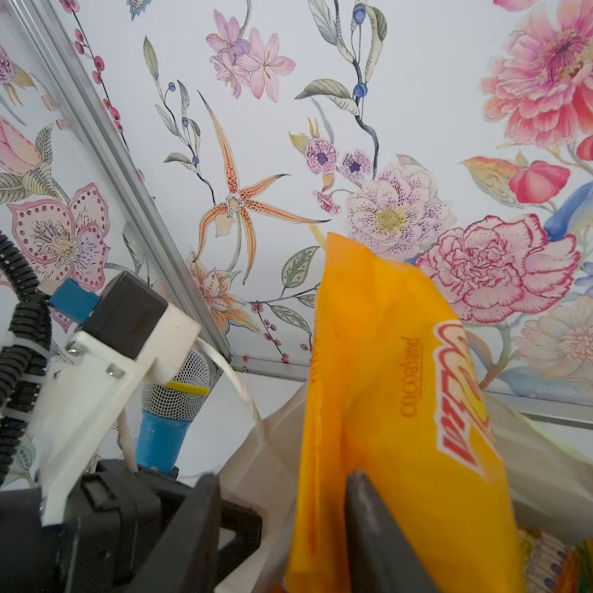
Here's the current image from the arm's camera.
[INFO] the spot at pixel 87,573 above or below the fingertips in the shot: below
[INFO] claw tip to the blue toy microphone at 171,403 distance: 19.5cm
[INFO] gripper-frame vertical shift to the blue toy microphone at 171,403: down: 10.8cm
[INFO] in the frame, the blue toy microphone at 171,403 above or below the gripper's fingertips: above
